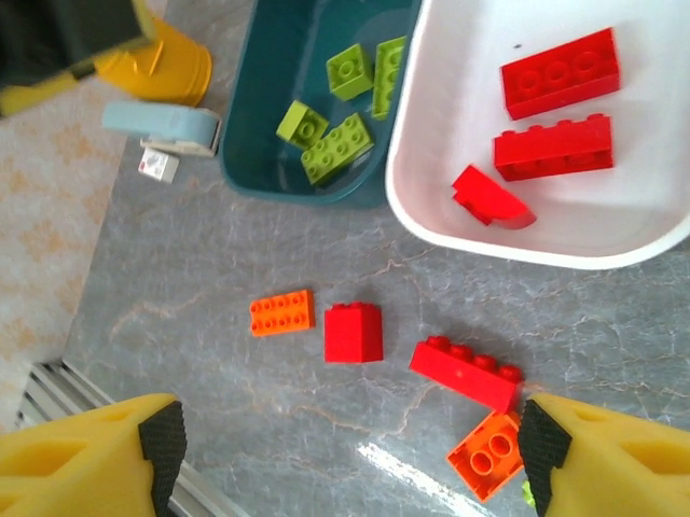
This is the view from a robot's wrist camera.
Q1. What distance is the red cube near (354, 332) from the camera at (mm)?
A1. 296 millimetres or so.

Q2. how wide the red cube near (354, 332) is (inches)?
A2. 1.7 inches

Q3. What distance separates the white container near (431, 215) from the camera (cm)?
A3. The depth is 27.9 centimetres.

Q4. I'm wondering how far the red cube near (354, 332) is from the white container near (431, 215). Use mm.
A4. Estimated: 96 millimetres.

